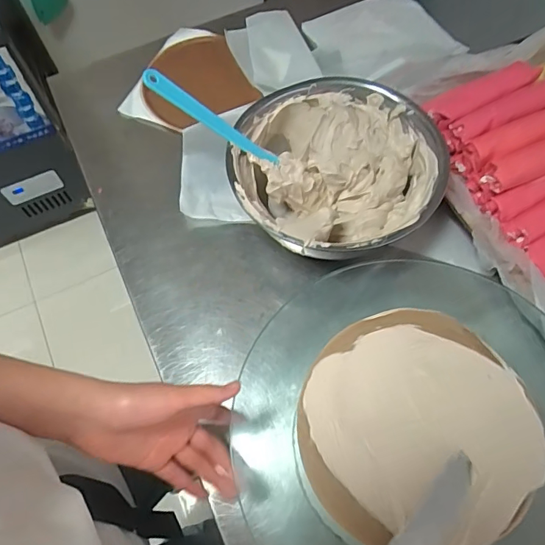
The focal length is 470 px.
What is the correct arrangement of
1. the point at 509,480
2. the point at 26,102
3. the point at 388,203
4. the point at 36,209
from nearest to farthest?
the point at 509,480 → the point at 388,203 → the point at 26,102 → the point at 36,209

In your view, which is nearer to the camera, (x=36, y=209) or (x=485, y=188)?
(x=485, y=188)

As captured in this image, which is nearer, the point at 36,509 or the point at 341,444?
the point at 36,509

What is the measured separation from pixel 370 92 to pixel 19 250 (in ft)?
4.218

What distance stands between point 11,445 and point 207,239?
327mm

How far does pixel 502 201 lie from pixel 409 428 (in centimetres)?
30.4

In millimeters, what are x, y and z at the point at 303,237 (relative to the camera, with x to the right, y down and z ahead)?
(32, -36, 475)

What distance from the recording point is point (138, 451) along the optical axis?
363mm

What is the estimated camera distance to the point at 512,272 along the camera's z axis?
52.7cm

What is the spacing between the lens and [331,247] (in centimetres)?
46.4

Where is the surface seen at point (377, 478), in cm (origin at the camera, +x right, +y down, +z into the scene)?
(8.4, 16.6, 37.4)

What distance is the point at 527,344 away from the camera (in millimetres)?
516

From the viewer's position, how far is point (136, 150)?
64.4 cm

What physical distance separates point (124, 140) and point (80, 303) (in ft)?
2.838

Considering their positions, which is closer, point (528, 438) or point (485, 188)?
point (528, 438)

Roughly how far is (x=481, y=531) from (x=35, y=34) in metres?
1.526

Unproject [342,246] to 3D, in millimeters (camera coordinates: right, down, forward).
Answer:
(70, -26, 464)

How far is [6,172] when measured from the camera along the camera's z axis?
3.930ft

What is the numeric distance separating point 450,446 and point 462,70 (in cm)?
48.3

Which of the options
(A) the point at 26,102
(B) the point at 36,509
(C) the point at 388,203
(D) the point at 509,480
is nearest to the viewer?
(B) the point at 36,509

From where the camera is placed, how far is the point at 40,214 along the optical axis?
138.7 cm

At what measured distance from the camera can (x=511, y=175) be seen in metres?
0.535

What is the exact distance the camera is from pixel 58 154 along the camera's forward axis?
3.971 ft
